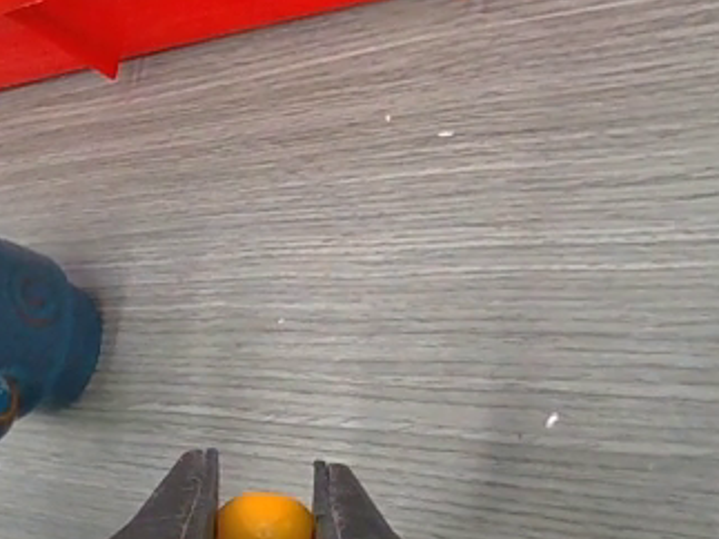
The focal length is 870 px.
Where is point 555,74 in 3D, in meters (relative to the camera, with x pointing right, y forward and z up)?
(0.053, 0.250, 0.052)

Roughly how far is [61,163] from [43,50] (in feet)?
0.146

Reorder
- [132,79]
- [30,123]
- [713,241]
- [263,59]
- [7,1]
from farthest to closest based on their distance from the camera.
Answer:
1. [30,123]
2. [132,79]
3. [263,59]
4. [7,1]
5. [713,241]

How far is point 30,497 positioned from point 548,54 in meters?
0.232

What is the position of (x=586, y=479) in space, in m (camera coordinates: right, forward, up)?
(0.055, 0.212, -0.051)

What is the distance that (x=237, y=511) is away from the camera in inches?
4.92

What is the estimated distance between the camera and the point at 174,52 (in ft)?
1.101

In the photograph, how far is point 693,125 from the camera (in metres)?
0.227

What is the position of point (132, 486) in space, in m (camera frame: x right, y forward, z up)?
(-0.077, 0.285, -0.073)

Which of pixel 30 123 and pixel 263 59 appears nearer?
pixel 263 59

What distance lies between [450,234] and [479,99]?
0.041 metres

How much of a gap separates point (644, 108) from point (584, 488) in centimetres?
9.8

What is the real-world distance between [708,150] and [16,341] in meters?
0.209

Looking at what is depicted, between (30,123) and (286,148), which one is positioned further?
(30,123)

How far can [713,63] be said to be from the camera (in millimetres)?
229

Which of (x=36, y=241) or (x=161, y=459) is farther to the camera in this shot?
(x=36, y=241)

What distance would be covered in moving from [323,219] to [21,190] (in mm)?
159

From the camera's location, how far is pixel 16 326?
27.5cm

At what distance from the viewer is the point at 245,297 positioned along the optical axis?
283mm

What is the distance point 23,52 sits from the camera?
339 mm

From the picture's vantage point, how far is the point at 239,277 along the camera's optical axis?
0.288 m

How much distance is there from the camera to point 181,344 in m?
0.292

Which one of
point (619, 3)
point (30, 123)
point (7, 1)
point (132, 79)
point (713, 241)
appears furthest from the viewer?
point (30, 123)
